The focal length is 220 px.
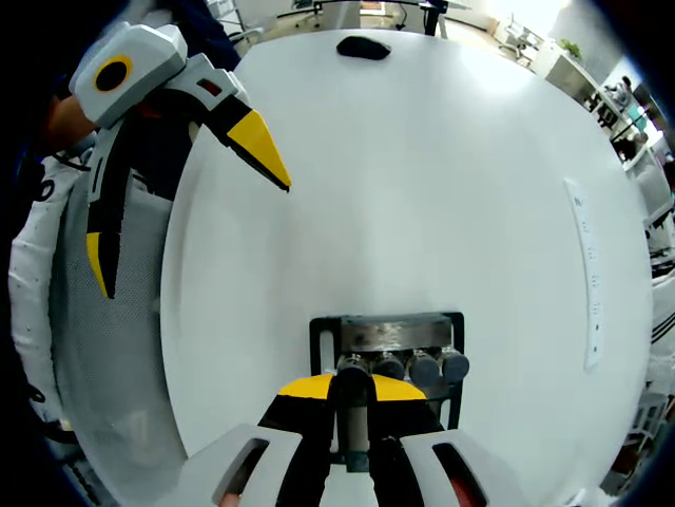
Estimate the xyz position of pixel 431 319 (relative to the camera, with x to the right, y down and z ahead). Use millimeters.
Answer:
(59, 35, 147)

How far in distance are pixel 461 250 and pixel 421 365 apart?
5.03 inches

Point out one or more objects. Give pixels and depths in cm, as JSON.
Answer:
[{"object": "vise", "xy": [385, 332], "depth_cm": 14.6}, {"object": "white table", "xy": [422, 191], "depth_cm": 20.9}]

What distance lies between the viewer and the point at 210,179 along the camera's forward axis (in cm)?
22.4

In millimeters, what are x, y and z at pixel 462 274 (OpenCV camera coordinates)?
(110, 4, 194)

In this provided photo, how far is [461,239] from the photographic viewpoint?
0.200 m

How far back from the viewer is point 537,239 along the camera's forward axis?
0.197 metres

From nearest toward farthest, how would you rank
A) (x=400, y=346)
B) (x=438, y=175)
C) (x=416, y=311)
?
(x=400, y=346) → (x=416, y=311) → (x=438, y=175)

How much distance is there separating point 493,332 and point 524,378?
0.083m

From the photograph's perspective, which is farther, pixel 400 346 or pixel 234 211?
pixel 234 211

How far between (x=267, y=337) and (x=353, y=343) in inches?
3.62

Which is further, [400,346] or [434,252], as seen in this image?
[434,252]

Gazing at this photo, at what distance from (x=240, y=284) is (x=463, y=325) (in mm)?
212

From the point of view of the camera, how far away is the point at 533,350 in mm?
176

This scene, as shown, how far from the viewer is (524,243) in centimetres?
19.6

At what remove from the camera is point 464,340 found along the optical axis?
0.599 feet

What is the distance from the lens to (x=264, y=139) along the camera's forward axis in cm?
9.9

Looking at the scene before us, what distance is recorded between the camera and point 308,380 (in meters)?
0.094
